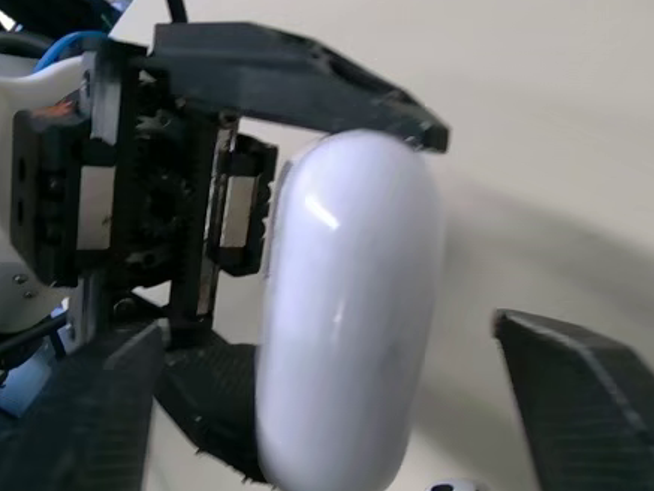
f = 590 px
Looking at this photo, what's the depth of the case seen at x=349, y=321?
Roughly 7.3 centimeters.
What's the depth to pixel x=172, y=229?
14.8 centimeters, roughly.
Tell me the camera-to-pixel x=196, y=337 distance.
15.8 centimeters or so.
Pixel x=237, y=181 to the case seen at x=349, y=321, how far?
Straight line: 8.7 centimeters.
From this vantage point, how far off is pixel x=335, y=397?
It's 7.4 centimeters away.
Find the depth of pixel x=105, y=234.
Pixel x=105, y=234 sits about 13.0 centimeters away.
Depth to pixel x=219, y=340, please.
I'd say 16.7 centimeters.
